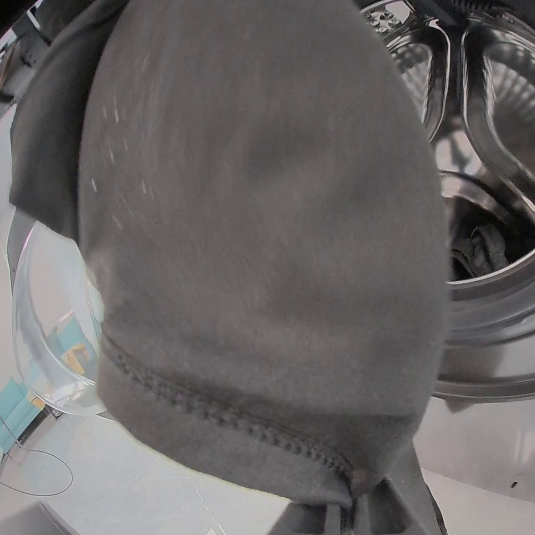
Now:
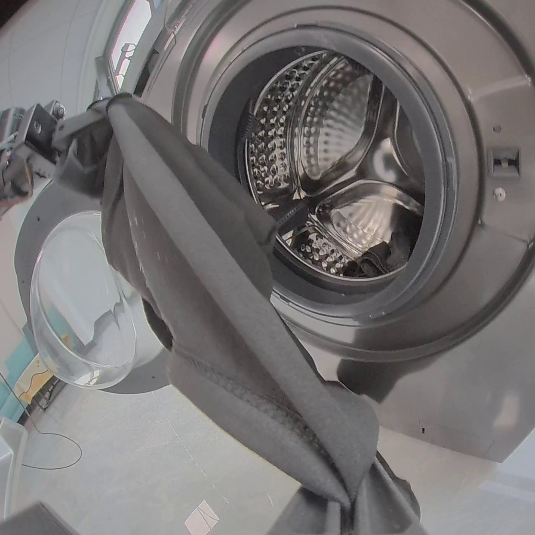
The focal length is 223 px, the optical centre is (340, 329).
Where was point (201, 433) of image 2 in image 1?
[184, 478]
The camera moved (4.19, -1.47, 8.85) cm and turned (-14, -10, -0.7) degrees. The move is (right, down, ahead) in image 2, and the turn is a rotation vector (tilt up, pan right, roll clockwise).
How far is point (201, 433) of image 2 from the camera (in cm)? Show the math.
In image 1: (184, 478)
Lens distortion: too large to triangulate
Depth ≈ 50.4 cm
